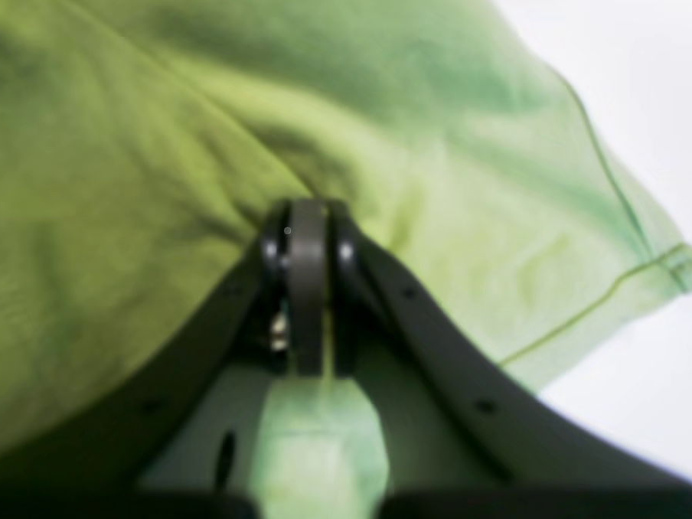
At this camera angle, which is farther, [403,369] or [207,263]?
[207,263]

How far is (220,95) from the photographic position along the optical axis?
0.118 metres

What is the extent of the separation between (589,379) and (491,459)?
0.468 ft

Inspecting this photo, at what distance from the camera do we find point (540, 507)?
39 millimetres

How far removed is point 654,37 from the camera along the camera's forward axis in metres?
0.153

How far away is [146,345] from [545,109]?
149mm

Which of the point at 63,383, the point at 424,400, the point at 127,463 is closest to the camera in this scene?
the point at 127,463

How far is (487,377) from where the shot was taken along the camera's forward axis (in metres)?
0.064

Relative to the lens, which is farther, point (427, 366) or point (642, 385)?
point (642, 385)

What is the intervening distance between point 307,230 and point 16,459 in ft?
0.220

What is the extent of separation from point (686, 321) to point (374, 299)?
0.162m

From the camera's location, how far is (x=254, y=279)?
8.9 centimetres

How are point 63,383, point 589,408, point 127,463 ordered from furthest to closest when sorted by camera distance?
point 589,408
point 63,383
point 127,463

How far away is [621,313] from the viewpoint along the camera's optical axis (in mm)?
167

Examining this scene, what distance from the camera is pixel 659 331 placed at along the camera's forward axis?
175mm

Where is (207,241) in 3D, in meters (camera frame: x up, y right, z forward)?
(0.005, -0.041, 0.121)

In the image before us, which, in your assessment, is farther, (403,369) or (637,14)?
(637,14)

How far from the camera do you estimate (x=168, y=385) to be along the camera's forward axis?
60 millimetres

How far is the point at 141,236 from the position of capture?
0.385 feet

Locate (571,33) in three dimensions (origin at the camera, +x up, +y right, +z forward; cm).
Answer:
(7.7, 7.6, 14.7)

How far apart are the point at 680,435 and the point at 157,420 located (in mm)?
225

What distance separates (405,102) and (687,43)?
4.36 inches

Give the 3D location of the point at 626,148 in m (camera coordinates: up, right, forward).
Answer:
(0.040, 0.102, 0.158)
